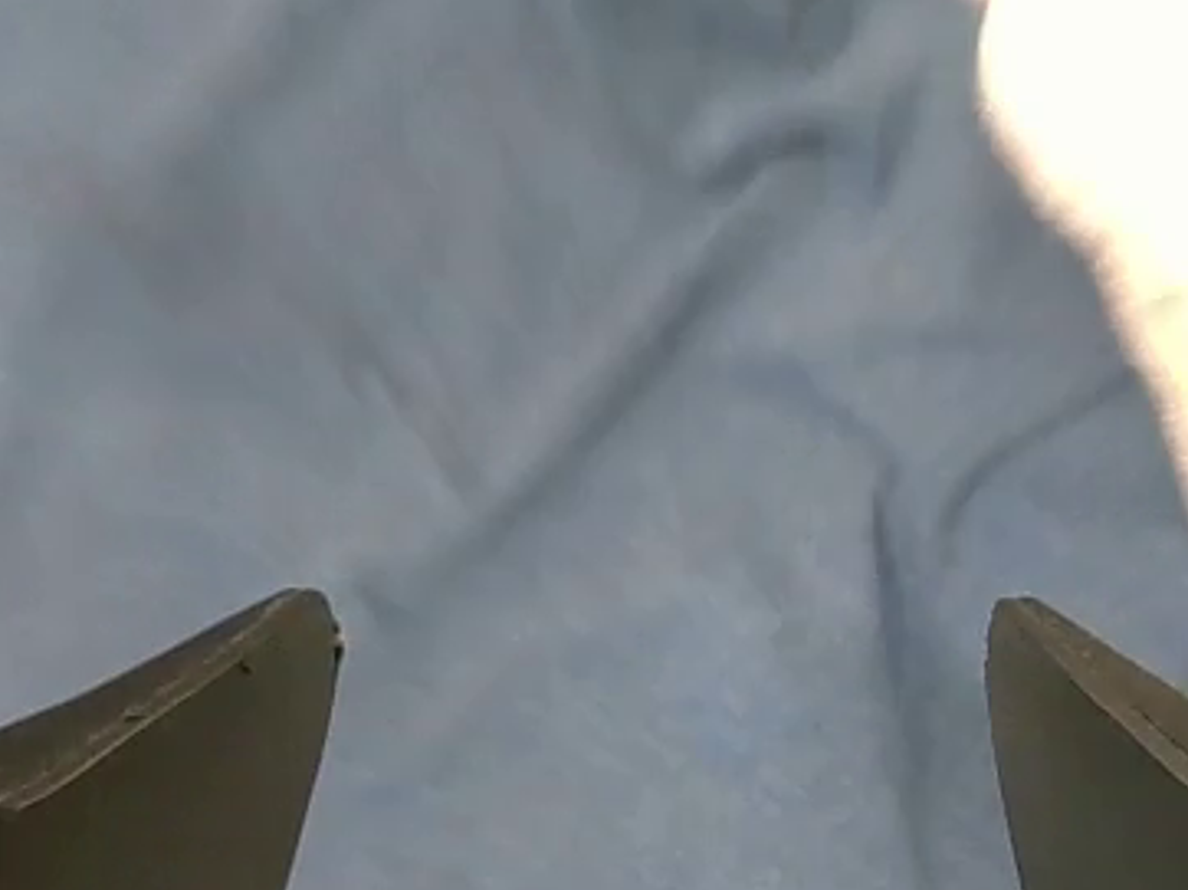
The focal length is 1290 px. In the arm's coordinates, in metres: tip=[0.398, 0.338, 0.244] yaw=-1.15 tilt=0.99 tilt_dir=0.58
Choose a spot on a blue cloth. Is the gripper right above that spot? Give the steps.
Blue cloth: pixel (234, 142)
Going straight down, the gripper lands at: (878, 608)
Offset right in the image: about -0.201 m
Offset up in the image: about 0.147 m
Image right, in the arm's axes = (cos(yaw), sin(yaw)) = (cos(-1.15), sin(-1.15)) = (0.408, -0.913)
Image up, in the arm's axes = (-sin(yaw), cos(yaw)) = (0.913, 0.408)
Move = offset right * image right + offset up * image up = -0.201 * (0.408, -0.913) + 0.147 * (0.913, 0.408) = (0.052, 0.243) m
Goal = tip + move = (0.398, 0.338) + (0.052, 0.243) = (0.450, 0.581) m
Distance to move = sqrt(0.052^2 + 0.243^2) = 0.249 m
Lined up (within 0.02 m)? 0.249 >= 0.02, so no
